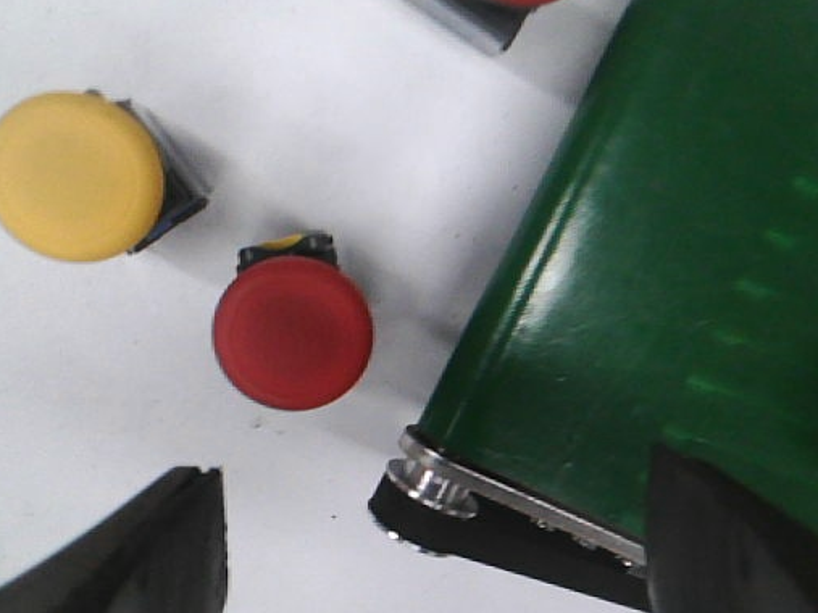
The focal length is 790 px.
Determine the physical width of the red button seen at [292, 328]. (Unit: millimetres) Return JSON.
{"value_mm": 38}
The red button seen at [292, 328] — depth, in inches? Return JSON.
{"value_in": 7.6}
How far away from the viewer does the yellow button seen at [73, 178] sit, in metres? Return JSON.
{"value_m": 0.177}
